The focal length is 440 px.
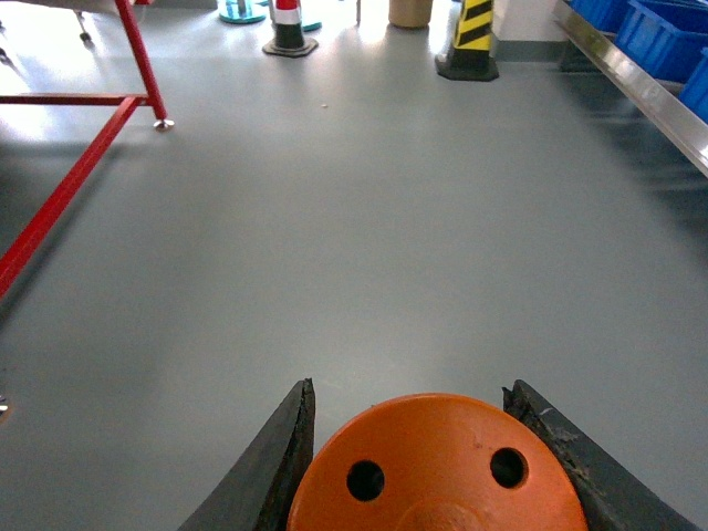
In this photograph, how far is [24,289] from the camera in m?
1.381

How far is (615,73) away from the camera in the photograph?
75.82 inches

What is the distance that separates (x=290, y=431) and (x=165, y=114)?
233.5 cm

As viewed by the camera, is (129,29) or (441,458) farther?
(129,29)

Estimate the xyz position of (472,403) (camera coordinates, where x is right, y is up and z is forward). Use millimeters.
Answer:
(18, -21, 74)

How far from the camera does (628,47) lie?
1.891m

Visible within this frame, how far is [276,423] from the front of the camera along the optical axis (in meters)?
0.066

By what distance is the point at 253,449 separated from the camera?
0.212 ft

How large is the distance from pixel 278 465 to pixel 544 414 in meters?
0.043

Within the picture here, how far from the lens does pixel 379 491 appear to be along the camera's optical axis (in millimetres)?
68

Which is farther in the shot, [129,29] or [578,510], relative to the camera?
[129,29]

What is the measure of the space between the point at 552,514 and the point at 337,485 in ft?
0.110

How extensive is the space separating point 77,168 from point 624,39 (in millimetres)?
2282

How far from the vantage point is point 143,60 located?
6.096ft

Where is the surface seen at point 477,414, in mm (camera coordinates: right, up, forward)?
(19, -23, 73)

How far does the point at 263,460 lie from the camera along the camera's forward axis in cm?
6.3
